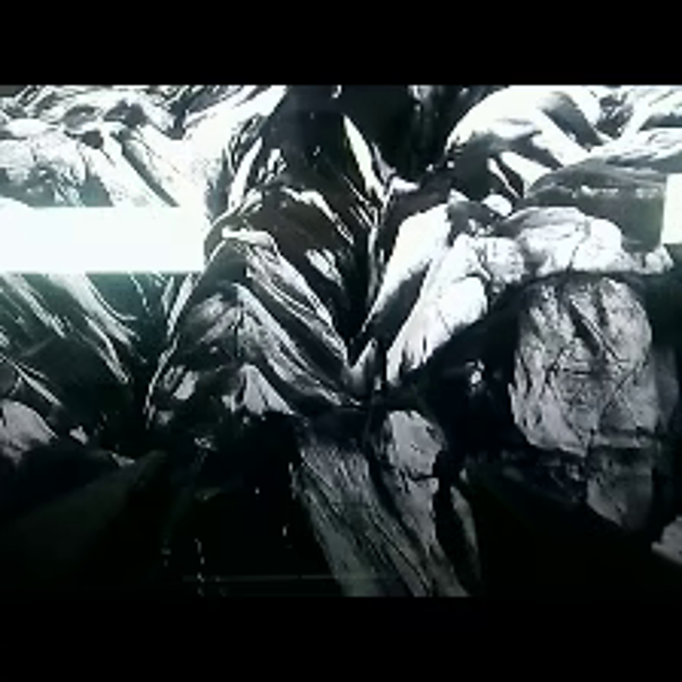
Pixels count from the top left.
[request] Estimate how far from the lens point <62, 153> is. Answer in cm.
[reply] Approximately 28.1 centimetres
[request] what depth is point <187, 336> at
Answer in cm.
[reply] Approximately 31.0 centimetres
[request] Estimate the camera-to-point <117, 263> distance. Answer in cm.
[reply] Approximately 29.9 centimetres
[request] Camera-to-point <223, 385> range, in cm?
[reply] Approximately 31.8 centimetres
